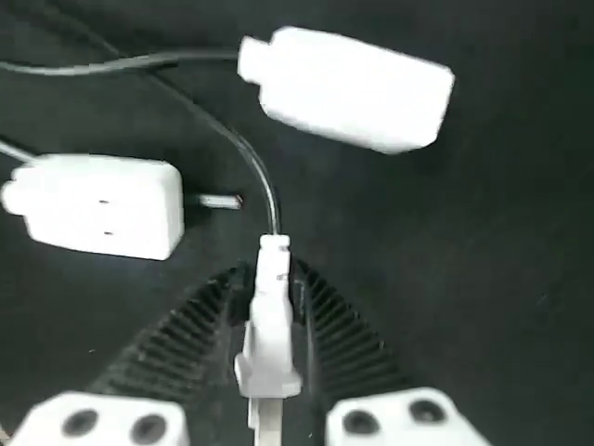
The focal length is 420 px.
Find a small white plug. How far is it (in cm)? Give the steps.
Location: (94, 203)
Edge pixels: (88, 250), (98, 155)
Size in the image = sqrt((98 - 88)**2 + (250 - 155)**2) = 96 px
True size ~ 3.4 cm
Distance from the camera = focal length * true size / size in the image = 420 * 3.4 / 96 = 14.9 cm
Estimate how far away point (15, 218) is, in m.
0.173
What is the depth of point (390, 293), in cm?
17.8
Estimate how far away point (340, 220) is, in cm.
16.7
